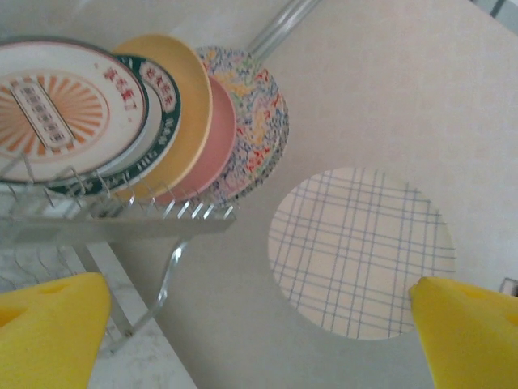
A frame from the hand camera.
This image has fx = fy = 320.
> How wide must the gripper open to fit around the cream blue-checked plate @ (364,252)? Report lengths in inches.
8.3
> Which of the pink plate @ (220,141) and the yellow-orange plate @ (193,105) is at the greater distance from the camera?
pink plate
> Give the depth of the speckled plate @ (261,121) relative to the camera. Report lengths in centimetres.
44.2
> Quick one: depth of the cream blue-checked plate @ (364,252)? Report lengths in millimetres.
439
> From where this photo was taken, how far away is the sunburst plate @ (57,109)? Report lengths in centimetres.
30.3
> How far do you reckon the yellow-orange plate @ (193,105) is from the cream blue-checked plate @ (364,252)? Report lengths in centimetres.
29.7
